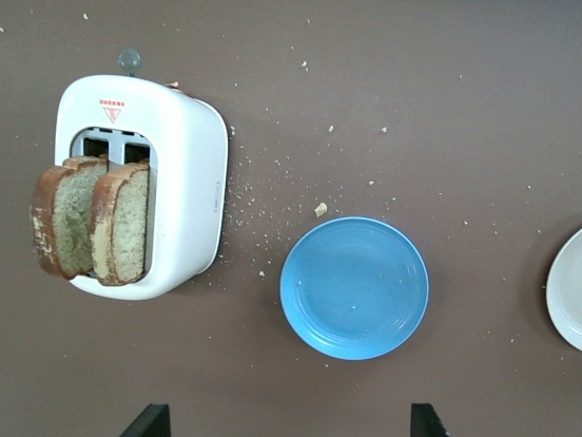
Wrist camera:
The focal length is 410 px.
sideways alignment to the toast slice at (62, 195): left 0.206m
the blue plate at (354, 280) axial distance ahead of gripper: 0.399m
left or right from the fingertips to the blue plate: right
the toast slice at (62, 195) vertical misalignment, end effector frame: up 0.099m
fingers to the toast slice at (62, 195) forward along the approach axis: 0.188m
